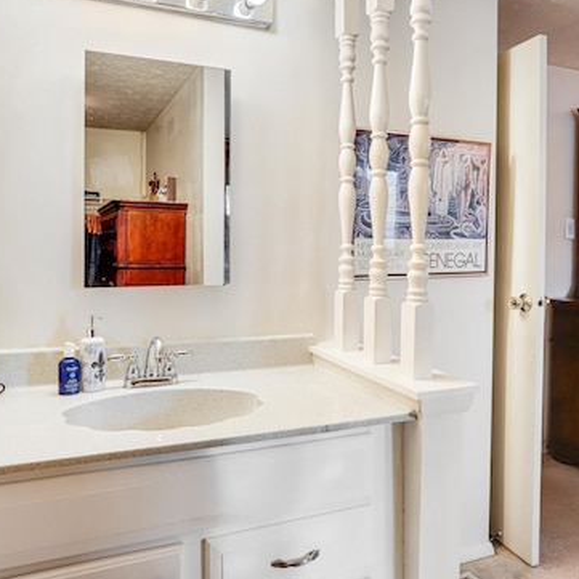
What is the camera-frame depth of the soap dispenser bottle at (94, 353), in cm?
148.5
